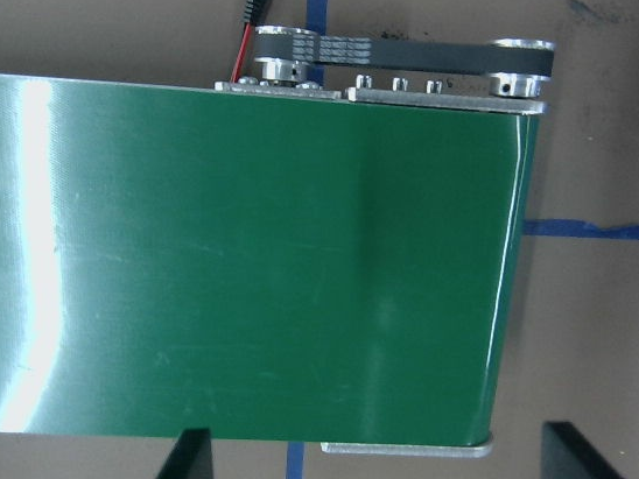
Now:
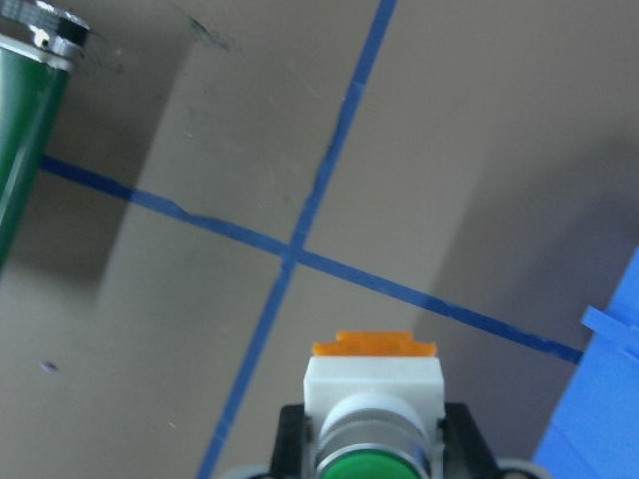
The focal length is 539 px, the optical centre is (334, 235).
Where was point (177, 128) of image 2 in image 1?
[575, 135]
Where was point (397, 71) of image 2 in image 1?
out of view
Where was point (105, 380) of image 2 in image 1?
[542, 431]
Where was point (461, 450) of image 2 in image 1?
on the gripper
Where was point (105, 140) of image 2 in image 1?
hidden
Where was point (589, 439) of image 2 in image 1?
out of view
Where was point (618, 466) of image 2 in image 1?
out of view
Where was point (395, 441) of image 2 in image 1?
out of view
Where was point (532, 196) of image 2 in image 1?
out of view
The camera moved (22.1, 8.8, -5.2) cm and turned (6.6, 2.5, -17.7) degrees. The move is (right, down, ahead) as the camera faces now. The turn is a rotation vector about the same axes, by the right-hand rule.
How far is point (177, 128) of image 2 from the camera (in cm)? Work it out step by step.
Same point in image 1: (575, 135)
Lens distortion: small
Without the rotation = (575, 135) rotated by (-6.6, -2.5, 17.7) degrees = (555, 270)
Shift in x = 555 - 177 = 378 px
Pixels from centre = 555 - 334 = 221 px
Depth = (focal length × move right - pixels from centre × move ahead) / shift = (539 × 22.1 - 221 × (-5.2)) / 378 = (11911.9 - (-1149.2)) / 378 = 13061.1 / 378 = 34.6 cm
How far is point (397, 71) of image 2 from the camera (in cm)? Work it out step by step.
Same point in image 1: out of view, so can't triangulate
Depth ≈ 34.7 cm
